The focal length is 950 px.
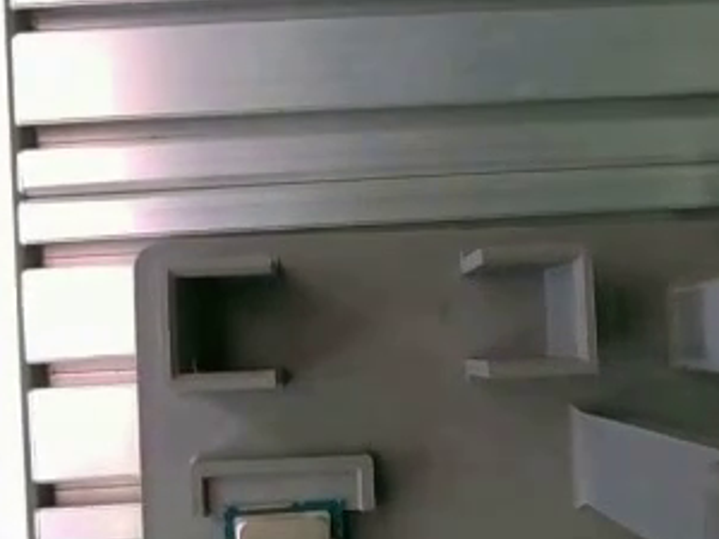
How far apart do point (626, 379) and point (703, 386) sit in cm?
2.6

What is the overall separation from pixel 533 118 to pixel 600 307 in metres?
0.07

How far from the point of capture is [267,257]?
0.28m

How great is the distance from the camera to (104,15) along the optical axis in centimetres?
32.5

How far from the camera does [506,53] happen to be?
12.86 inches

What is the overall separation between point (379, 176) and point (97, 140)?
9.6 cm

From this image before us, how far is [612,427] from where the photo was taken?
10.82 inches

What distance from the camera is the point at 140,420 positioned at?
310 mm

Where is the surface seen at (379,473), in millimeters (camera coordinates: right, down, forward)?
(7, 67, 309)

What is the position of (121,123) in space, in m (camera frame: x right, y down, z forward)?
(-0.080, -0.049, 0.322)

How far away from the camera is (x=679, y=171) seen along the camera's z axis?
326 mm

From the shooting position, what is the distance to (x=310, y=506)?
29.7 centimetres

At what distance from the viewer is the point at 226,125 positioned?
0.32 meters

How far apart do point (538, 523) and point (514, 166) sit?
0.12m

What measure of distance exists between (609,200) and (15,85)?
0.674ft

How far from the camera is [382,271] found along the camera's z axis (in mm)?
314

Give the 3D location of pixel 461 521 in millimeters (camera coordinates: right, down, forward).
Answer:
(34, 83, 309)

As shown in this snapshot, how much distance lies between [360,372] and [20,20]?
16.7 centimetres
